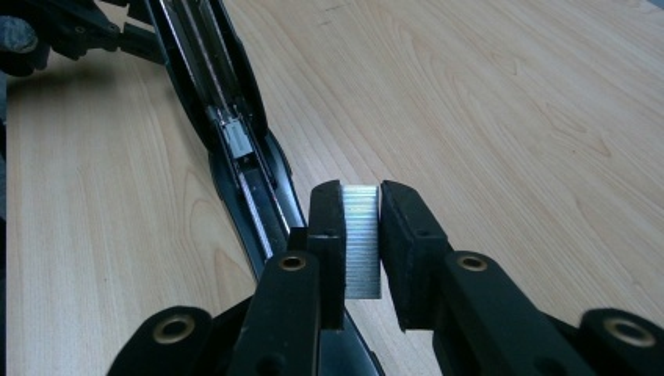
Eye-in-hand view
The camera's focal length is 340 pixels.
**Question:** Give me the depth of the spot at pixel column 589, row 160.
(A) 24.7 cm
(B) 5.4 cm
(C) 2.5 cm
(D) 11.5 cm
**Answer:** A

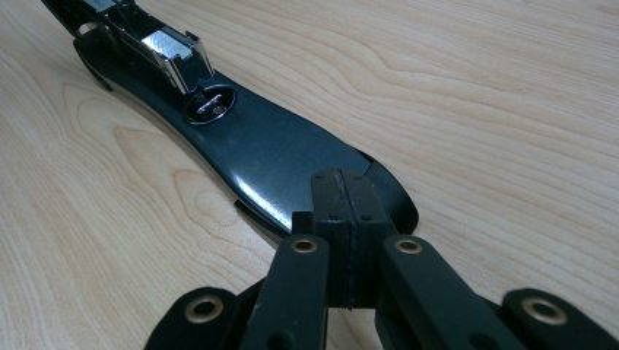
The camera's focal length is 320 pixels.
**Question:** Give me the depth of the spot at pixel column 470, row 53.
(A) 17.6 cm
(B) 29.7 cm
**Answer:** A

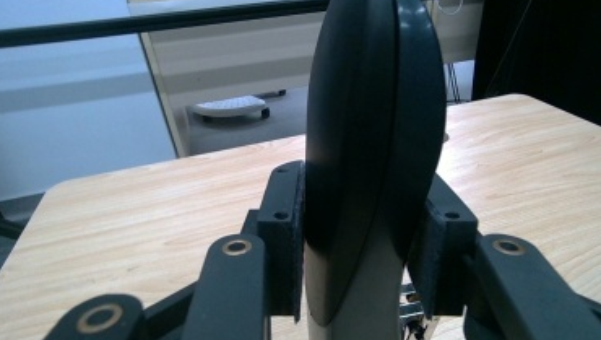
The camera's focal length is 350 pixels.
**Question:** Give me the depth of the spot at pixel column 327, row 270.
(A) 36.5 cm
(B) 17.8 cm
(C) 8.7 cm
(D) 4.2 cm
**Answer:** C

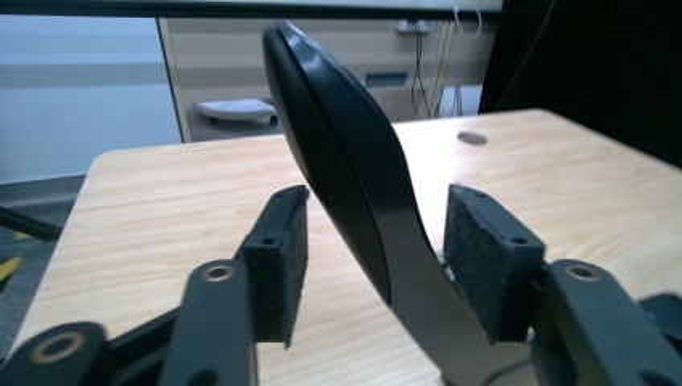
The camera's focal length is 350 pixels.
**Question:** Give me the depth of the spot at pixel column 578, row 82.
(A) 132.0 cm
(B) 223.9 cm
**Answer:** A

